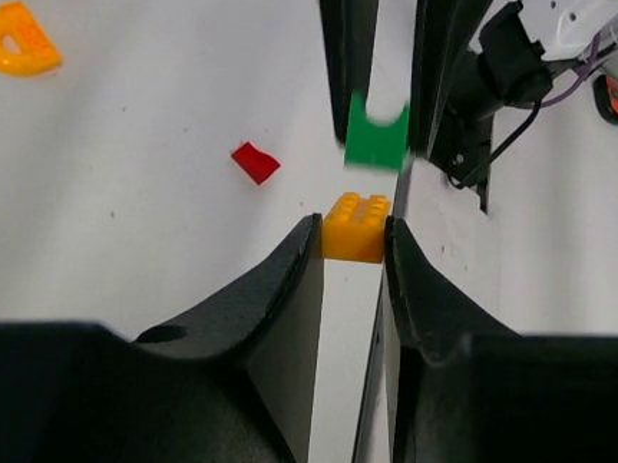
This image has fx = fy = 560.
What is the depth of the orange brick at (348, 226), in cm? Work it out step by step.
Real size ≈ 1.4 cm
Edge pixels: (323, 224), (383, 230)
Size in pixels = √((383 − 323)² + (230 − 224)²) = 60 px
Distance from the camera = focal length × real size / size in pixels = 560 × 1.4 / 60 = 13.1 cm
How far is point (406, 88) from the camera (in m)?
0.60
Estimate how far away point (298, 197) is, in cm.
45.4
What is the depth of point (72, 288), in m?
0.32
